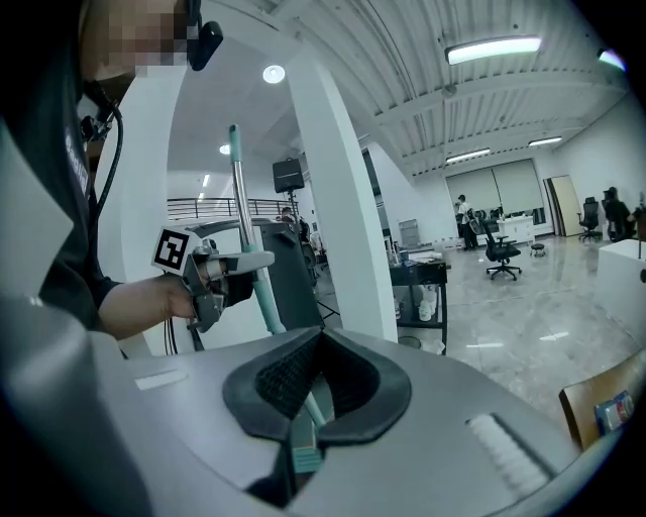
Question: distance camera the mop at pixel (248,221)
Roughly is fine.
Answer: 24 cm

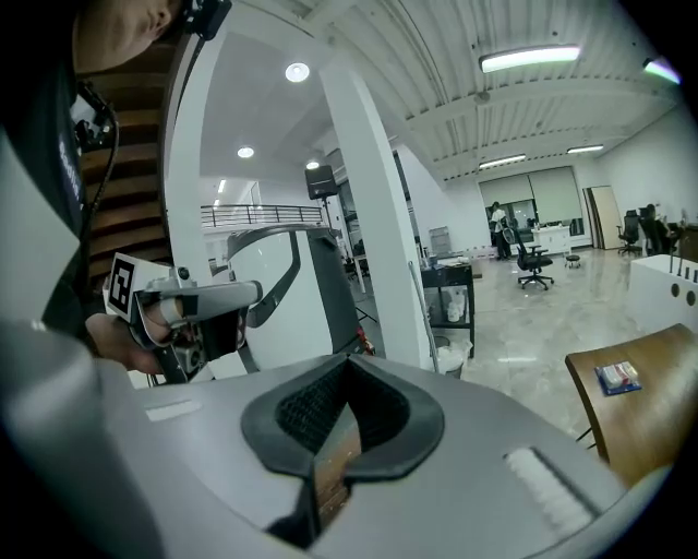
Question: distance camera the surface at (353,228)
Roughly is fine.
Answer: 793 cm

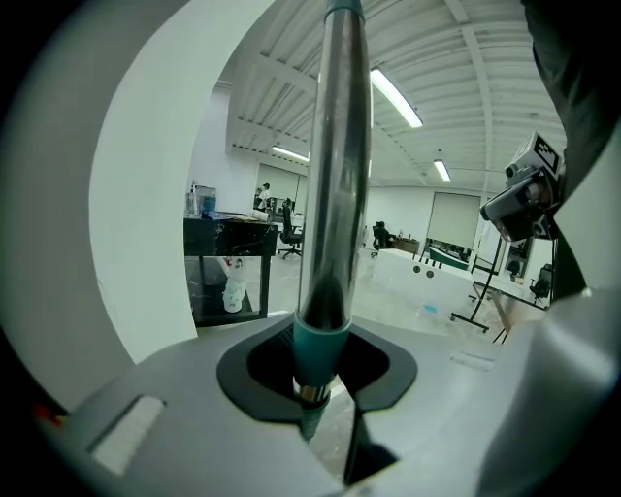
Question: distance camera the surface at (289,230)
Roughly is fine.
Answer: 281 cm

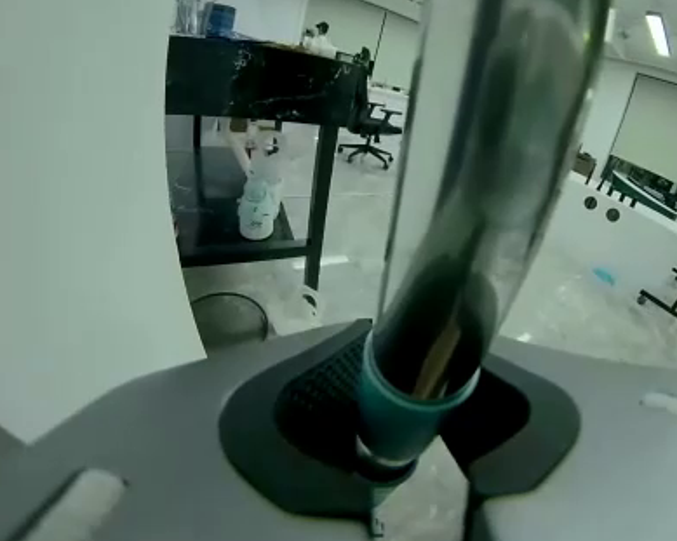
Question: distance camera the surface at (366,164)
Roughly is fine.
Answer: 263 cm

